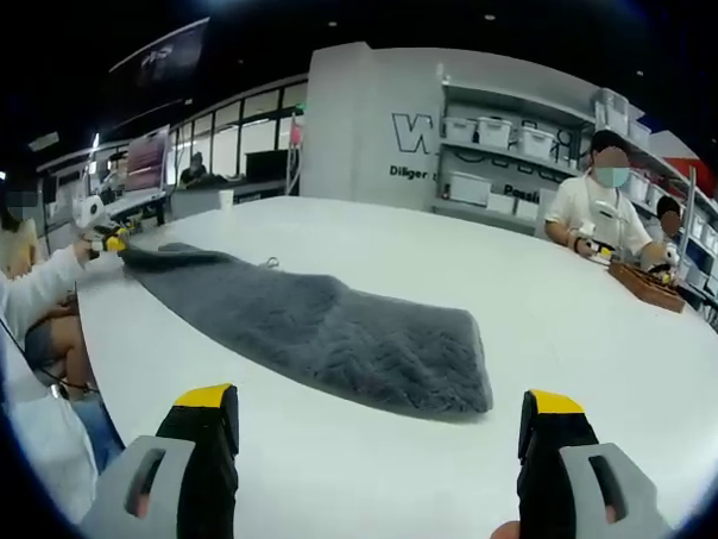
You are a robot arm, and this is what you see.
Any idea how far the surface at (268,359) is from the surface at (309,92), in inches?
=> ~133.7 inches
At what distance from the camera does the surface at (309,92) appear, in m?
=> ~2.604 metres
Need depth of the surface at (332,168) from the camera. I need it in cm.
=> ~289.2 centimetres
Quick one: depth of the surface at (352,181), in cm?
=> ~288.1 centimetres
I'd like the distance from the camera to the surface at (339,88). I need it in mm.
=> ~2514 millimetres
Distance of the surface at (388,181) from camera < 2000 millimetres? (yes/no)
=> no
